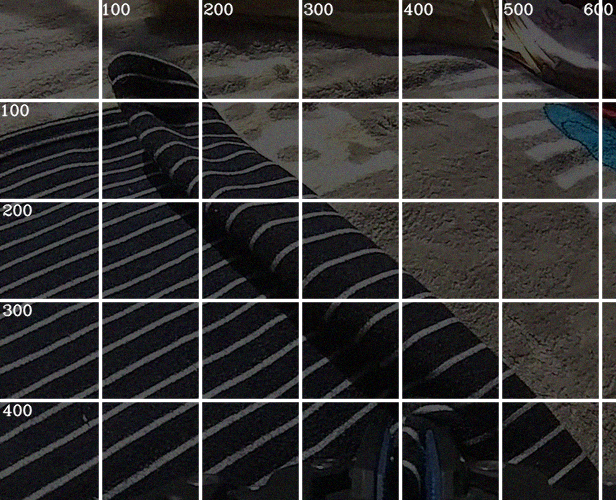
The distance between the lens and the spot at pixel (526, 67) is 43.0 centimetres.
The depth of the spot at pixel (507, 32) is 46.6 centimetres.
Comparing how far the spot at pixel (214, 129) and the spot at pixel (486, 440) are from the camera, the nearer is the spot at pixel (486, 440).
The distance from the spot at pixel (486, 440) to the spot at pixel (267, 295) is 8.5 centimetres.
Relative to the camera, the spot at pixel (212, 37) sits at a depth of 32.7 centimetres.
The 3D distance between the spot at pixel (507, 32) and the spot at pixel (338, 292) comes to 39.7 centimetres.
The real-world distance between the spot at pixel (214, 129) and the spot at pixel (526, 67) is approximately 30.5 centimetres.
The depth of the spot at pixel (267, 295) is 18.8 centimetres.
